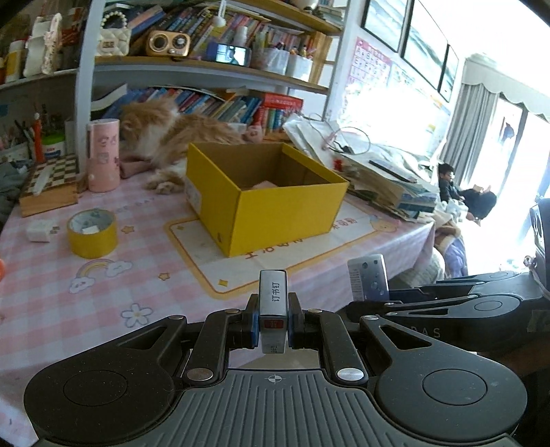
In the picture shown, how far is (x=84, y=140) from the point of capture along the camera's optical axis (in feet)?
1.69

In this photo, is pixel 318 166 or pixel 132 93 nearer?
pixel 318 166

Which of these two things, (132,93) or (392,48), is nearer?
(132,93)

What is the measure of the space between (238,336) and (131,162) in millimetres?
670

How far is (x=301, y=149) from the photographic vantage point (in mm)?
782

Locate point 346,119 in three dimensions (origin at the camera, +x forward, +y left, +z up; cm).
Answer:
(153.4, -46.4, 77.8)

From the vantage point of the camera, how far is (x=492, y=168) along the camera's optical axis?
8.462 ft

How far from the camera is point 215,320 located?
0.09m

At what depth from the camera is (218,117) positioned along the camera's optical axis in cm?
82.4

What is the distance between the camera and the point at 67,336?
201 millimetres

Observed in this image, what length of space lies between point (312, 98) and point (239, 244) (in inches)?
40.92

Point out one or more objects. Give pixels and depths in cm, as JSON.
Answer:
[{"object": "slim staple box", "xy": [272, 299], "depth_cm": 11.8}]

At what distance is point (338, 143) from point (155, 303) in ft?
2.79

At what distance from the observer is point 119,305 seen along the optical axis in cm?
26.3

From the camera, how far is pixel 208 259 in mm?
377

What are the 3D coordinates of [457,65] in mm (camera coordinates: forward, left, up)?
(2088, -2284, 2171)

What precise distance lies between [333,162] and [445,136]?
303.9cm

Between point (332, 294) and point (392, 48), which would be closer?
point (332, 294)
